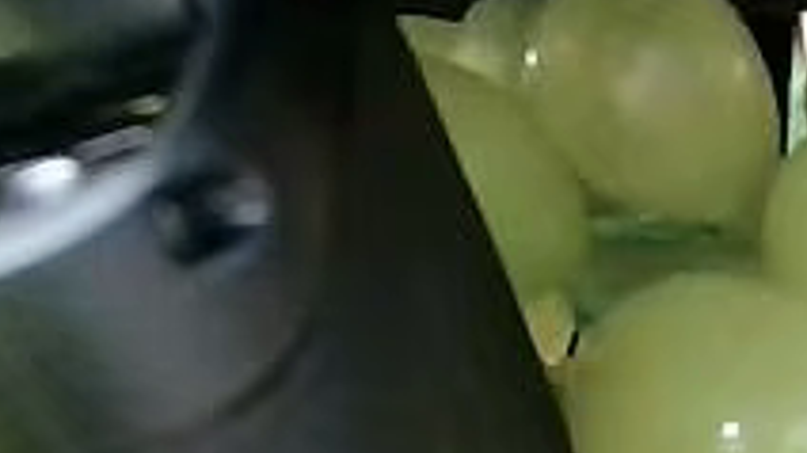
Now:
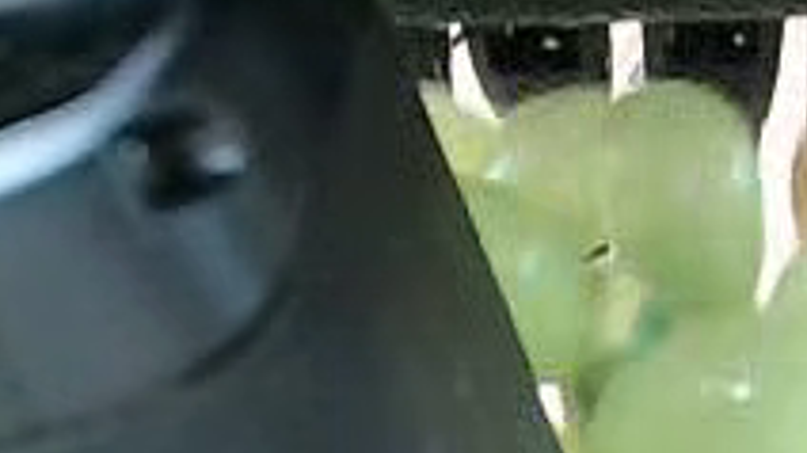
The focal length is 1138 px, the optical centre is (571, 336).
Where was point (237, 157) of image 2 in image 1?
moved
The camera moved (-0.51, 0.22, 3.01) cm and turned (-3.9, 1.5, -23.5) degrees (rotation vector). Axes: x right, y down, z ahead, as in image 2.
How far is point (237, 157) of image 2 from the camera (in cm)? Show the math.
Match in image 1: it moved, so can't triangulate
Estimated depth ≈ 5.2 cm
